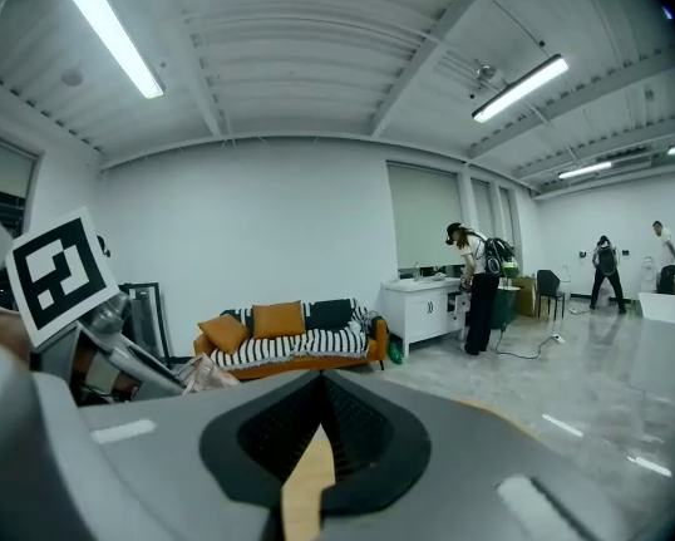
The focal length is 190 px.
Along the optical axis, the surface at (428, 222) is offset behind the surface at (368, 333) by 1.01 metres.
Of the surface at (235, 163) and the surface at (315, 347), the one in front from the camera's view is the surface at (315, 347).
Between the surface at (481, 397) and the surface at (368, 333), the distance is 1.11 metres.
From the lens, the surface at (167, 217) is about 1.80 metres away.
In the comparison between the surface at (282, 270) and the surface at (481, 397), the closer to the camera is the surface at (481, 397).
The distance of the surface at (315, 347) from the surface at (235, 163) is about 2.30 metres.
